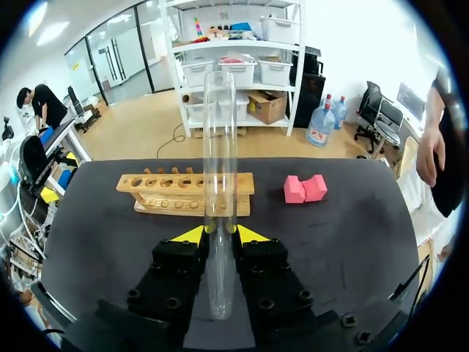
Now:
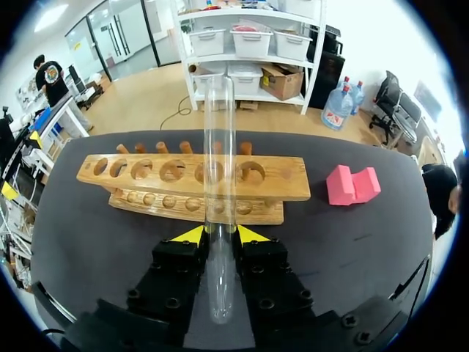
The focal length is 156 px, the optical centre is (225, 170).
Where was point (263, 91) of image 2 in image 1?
[250, 116]
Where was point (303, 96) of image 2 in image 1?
[288, 118]
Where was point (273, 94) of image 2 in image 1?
[260, 119]
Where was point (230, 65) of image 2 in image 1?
[220, 94]
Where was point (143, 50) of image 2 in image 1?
[138, 75]
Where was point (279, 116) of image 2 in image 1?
[266, 139]
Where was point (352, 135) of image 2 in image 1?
[336, 149]
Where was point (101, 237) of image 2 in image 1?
[126, 233]
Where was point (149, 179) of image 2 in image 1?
[172, 187]
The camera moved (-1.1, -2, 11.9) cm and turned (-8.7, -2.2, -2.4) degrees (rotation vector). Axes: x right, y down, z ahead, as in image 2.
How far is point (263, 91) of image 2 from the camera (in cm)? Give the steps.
In image 1: (250, 116)
Lens distortion: too large to triangulate
Estimated depth ≈ 134.5 cm
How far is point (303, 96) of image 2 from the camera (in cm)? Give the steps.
In image 1: (288, 118)
Lens distortion: too large to triangulate
Estimated depth ≈ 130.2 cm
